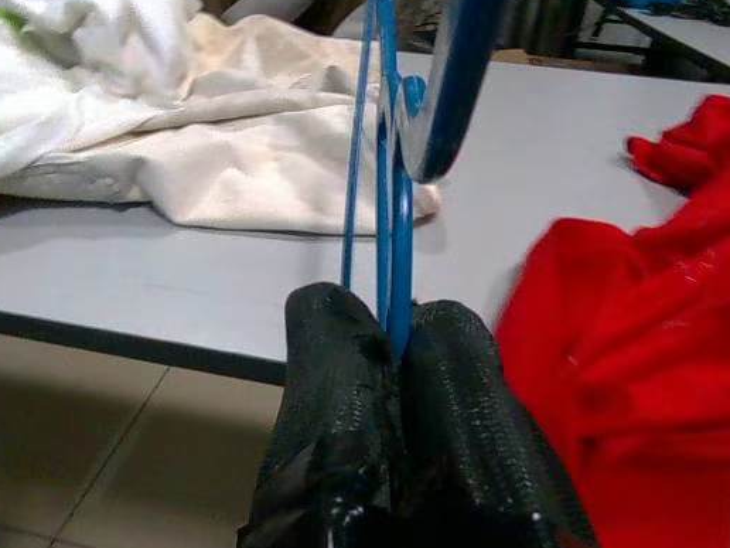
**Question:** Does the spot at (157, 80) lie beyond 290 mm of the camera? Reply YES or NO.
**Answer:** YES.

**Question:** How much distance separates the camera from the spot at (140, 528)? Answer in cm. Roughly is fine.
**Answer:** 90 cm.

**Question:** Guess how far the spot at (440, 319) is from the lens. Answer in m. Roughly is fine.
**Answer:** 0.08 m.

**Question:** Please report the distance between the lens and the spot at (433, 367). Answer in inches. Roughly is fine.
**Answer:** 3 in.

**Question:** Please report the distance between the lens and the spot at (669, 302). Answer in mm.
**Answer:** 265 mm.

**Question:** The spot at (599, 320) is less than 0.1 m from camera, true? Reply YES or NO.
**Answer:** NO.

